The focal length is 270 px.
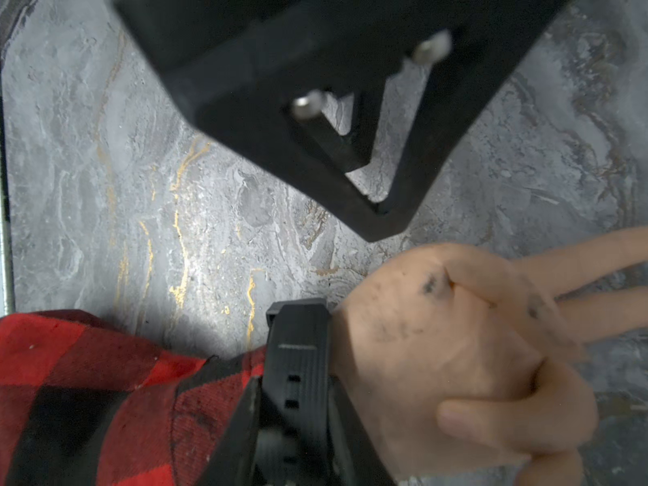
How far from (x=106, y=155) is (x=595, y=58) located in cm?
30.2

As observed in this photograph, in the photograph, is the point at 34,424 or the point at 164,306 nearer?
the point at 34,424

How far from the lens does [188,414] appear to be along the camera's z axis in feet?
0.35

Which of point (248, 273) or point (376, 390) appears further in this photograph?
point (248, 273)

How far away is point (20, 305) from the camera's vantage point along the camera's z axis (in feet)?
0.51

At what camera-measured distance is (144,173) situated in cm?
16.3

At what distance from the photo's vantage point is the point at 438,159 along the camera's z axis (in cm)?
7.0

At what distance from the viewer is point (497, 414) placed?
3.88 inches

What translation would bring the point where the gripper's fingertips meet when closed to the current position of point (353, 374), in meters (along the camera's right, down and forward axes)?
(0.021, 0.000, 0.016)

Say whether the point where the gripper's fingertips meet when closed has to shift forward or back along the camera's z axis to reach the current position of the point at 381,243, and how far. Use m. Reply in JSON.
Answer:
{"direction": "forward", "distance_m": 0.066}

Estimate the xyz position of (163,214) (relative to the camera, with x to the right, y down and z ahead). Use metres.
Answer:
(-0.102, -0.017, 0.161)

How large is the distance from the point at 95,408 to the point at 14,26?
25.3 centimetres

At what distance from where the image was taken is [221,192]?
162 millimetres

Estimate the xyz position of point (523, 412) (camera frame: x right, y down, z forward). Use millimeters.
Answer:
(64, 52, 97)

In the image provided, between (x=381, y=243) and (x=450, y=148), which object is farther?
(x=381, y=243)

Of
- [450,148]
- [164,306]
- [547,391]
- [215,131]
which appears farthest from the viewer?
[164,306]

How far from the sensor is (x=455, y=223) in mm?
164

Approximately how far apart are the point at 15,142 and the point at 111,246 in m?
0.10

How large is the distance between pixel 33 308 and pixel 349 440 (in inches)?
8.36

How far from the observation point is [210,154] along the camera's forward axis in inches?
6.46

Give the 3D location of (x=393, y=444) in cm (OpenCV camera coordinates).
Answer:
(2.7, 7.4, 11.2)

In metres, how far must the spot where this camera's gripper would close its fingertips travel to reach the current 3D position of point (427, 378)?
0.05

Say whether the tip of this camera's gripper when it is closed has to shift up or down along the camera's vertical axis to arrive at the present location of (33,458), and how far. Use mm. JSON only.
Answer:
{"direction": "down", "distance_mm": 36}

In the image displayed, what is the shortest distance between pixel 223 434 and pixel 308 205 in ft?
0.38

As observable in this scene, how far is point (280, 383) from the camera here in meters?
0.08

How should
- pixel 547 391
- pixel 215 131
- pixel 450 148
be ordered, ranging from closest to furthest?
1. pixel 215 131
2. pixel 450 148
3. pixel 547 391

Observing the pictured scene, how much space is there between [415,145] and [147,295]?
0.17m
